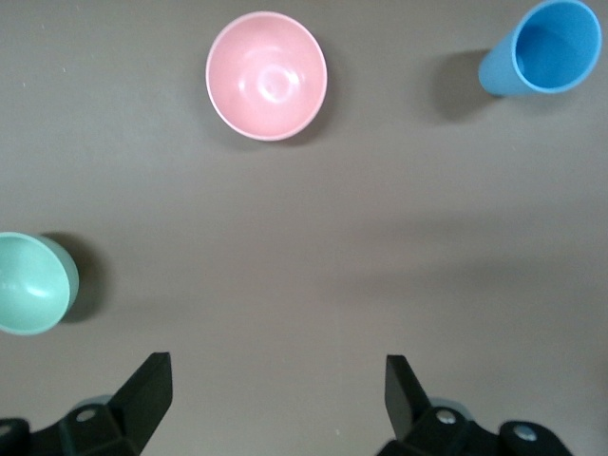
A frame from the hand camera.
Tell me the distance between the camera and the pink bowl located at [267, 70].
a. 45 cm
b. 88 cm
a
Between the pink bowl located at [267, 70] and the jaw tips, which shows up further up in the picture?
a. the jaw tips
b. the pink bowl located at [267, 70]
b
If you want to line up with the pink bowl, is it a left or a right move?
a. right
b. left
b
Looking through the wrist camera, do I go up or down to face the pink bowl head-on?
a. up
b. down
a
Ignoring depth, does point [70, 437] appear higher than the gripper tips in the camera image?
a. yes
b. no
b
